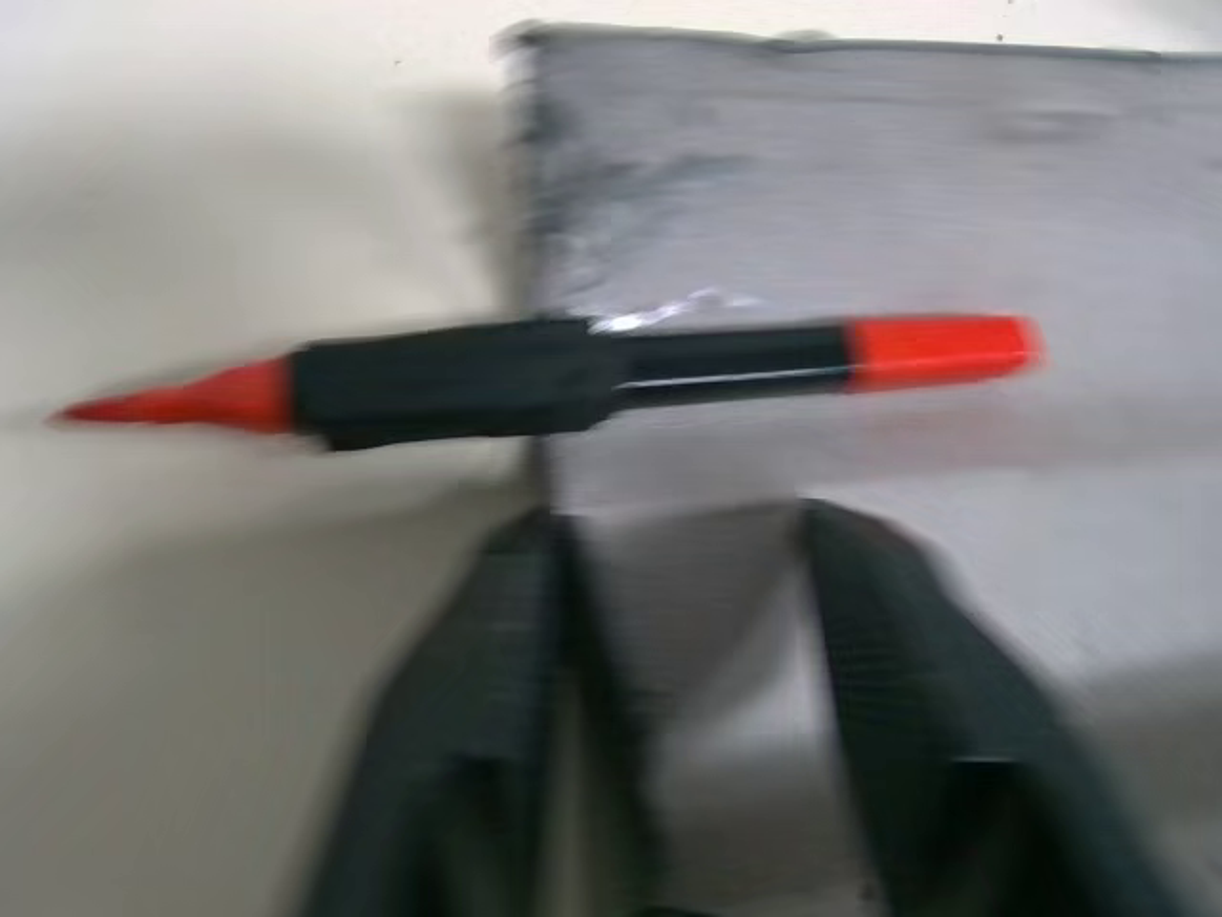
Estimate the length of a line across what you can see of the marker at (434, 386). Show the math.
True size ≈ 14.2 cm
Opposite edges: (64, 421), (1033, 331)
Size in pixels = √((1033 - 64)² + (421 - 331)²) = 973 px
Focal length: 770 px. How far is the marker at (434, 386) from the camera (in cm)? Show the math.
Depth = focal length · true size / size in pixels = 770 · 14.2 / 973 = 11.2 cm
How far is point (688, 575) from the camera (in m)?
0.100
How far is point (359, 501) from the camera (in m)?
0.103
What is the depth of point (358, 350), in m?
0.102
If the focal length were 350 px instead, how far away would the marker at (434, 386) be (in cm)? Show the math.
Depth = focal length · true size / size in pixels = 350 · 14.2 / 973 = 5.1 cm
